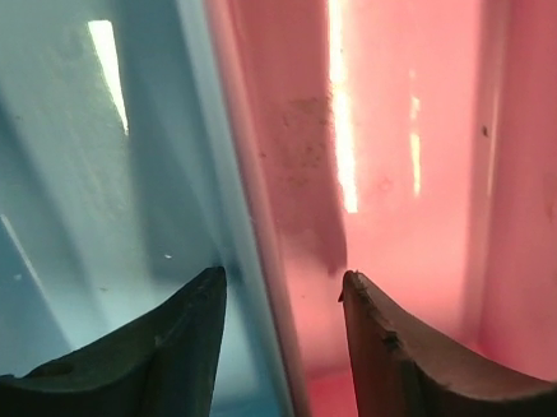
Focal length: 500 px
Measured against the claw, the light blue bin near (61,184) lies left.
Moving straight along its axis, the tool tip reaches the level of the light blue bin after 0.7 cm.
